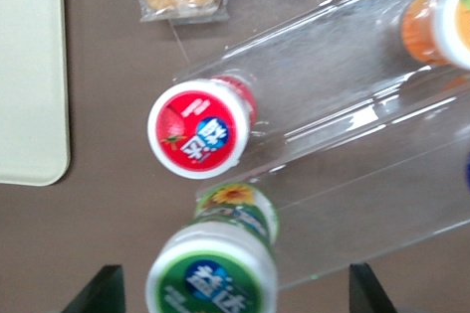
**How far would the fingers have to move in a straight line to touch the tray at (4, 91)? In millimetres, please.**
360 mm

